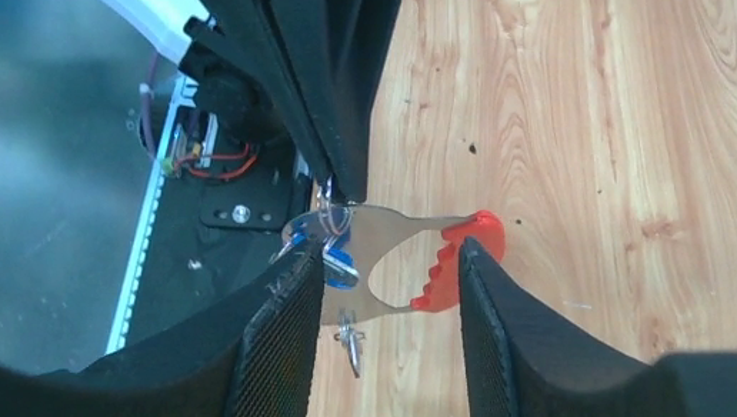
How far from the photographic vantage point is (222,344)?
84mm

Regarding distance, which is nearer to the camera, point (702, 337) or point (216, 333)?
point (216, 333)

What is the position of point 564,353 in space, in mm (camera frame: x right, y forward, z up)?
(25, 78, -18)

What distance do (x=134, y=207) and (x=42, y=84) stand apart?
15.8 cm

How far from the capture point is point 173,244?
493 mm

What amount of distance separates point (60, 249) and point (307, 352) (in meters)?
0.436

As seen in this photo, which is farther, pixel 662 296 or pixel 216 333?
pixel 662 296

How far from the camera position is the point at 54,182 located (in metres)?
0.521

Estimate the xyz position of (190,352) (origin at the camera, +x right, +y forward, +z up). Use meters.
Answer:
(-0.022, 0.080, -0.018)

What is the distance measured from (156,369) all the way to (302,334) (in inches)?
1.85

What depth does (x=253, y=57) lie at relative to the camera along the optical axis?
166 millimetres

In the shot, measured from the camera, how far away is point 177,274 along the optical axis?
483 mm

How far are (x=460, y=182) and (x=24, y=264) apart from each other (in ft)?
1.137

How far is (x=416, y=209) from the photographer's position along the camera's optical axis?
49.8 cm

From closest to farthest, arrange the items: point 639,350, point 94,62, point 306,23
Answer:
point 306,23 → point 639,350 → point 94,62

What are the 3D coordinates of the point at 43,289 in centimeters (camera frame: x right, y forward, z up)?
(-24.5, 48.6, -6.0)

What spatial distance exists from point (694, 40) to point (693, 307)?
25.9 centimetres

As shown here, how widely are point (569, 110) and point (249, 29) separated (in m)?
0.423

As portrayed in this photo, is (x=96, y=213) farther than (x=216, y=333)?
Yes

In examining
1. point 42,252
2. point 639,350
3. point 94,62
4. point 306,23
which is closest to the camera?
point 306,23

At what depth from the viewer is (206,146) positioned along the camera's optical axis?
1.721 ft

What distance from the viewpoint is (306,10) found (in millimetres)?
155

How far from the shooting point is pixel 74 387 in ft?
0.148
